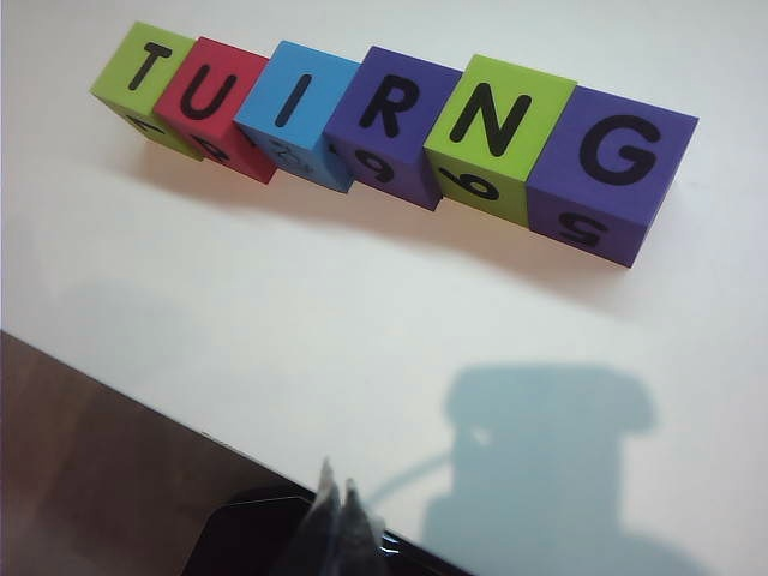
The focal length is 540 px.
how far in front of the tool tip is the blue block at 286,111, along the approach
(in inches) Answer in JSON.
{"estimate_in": 8.3}
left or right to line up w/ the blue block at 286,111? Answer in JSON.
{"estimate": "left"}
